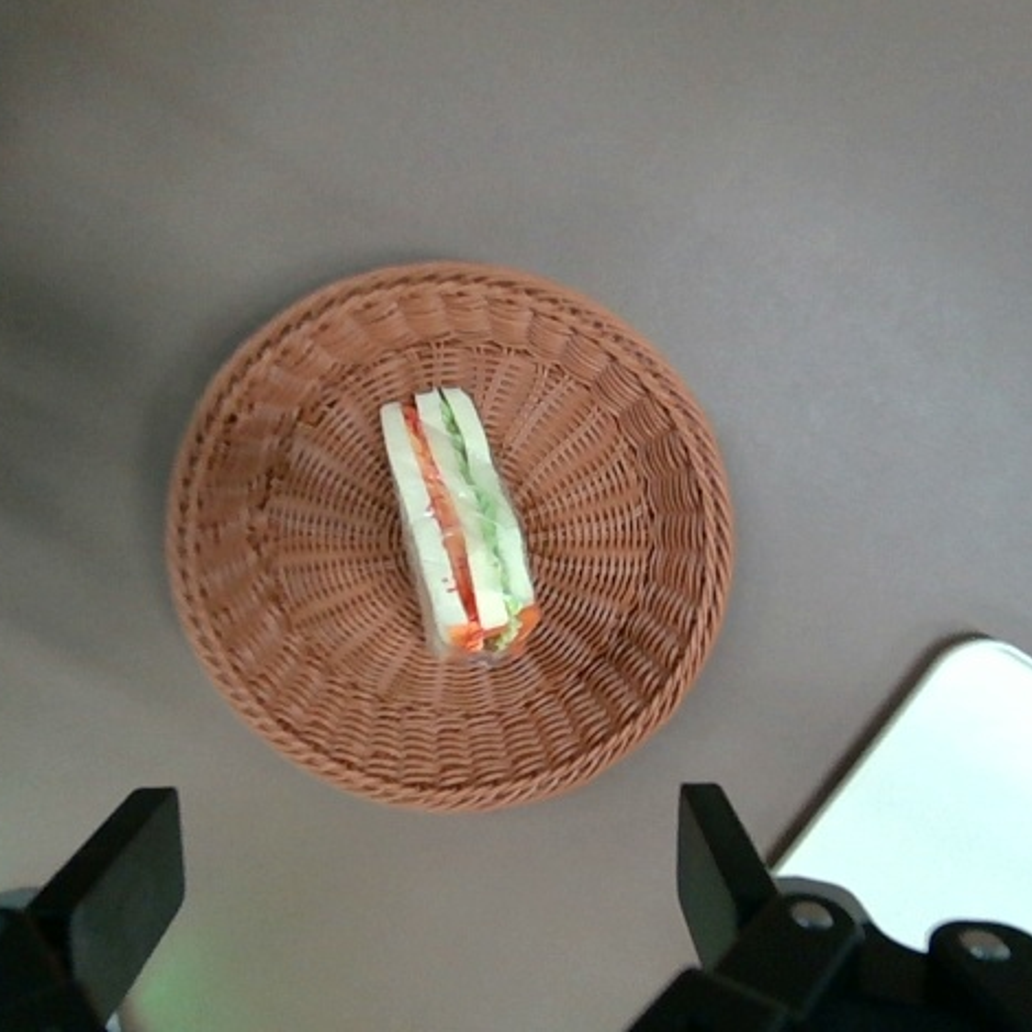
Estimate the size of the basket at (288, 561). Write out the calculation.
Actual size ≈ 29.0 cm
Opposite edges: (167, 536), (732, 536)
Size in the image = 732 - 167 = 565 px
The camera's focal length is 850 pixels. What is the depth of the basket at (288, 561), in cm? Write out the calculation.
Distance from the camera = focal length × actual size / size in the image = 850 × 29.0 / 565 = 43.6 cm
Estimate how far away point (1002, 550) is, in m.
0.502
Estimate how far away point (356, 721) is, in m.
0.488
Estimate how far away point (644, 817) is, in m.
0.541
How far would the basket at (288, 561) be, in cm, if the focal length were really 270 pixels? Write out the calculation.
Distance from the camera = focal length × actual size / size in the image = 270 × 29.0 / 565 = 13.9 cm
